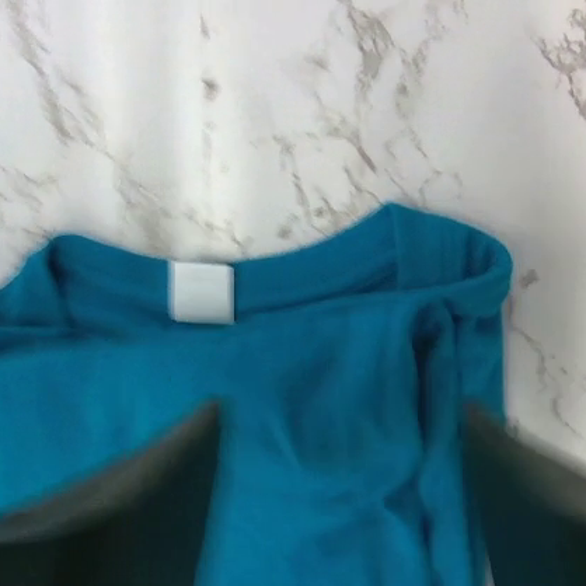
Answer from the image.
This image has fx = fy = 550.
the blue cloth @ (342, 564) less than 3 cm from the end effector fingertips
no
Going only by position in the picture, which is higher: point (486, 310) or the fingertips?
point (486, 310)
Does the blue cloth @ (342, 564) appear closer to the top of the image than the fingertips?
no
